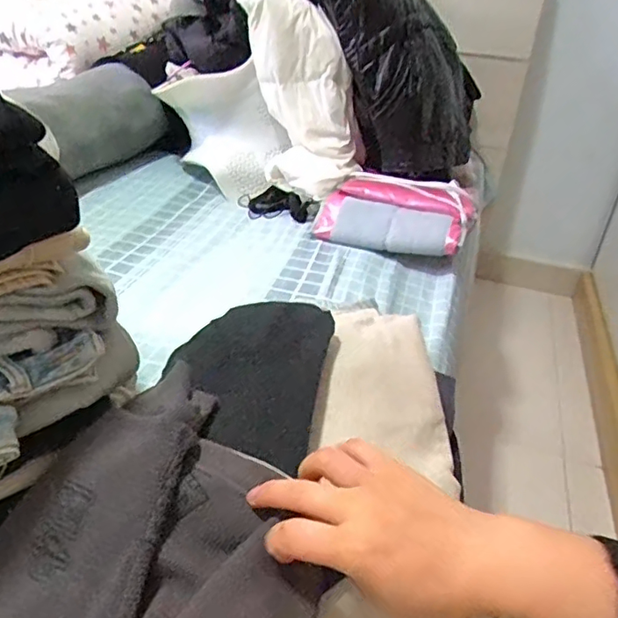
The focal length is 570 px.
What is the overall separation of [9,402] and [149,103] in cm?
94.6

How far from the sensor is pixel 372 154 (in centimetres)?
110.6

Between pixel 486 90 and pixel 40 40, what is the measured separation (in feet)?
4.177

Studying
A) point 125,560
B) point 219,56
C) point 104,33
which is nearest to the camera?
point 125,560

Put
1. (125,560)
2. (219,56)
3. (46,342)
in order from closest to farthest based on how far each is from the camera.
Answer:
(125,560), (46,342), (219,56)

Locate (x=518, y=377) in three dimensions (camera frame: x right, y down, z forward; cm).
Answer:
(58.5, 19.0, 158.0)

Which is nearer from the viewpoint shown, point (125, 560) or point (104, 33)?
point (125, 560)

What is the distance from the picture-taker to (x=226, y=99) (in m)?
1.142

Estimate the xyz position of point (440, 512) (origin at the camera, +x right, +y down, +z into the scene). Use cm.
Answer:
(7.8, 12.0, 33.6)

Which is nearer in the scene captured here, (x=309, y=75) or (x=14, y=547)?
(x=14, y=547)

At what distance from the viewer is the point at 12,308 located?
0.419 m

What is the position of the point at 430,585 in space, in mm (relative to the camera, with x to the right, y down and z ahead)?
(68, 155, 318)

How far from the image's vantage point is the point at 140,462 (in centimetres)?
39.5

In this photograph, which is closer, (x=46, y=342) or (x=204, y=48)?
(x=46, y=342)

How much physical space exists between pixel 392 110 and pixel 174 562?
905mm

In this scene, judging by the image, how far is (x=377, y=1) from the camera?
999 millimetres

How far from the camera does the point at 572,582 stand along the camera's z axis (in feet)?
1.010

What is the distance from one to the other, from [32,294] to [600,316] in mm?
1583

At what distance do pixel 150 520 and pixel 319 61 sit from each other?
90.4cm

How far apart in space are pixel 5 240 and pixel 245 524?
0.247 metres

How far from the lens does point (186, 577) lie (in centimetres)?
35.9

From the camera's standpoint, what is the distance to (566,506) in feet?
3.983

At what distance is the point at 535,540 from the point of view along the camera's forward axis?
1.053 feet
